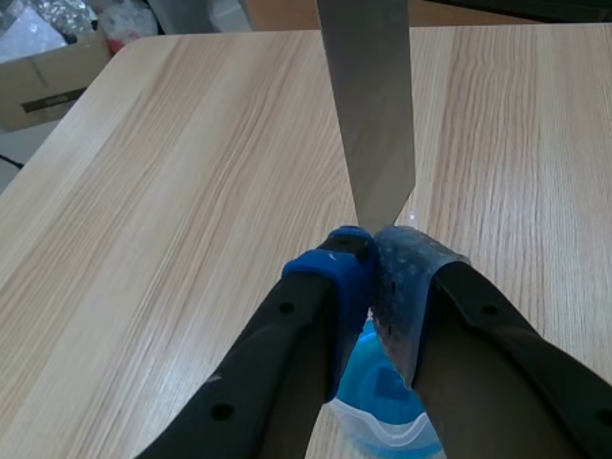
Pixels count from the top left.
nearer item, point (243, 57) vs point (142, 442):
Point (142, 442)
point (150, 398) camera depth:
0.339 meters
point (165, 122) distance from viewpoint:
0.549 meters
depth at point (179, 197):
0.468 meters
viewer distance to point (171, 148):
0.519 meters
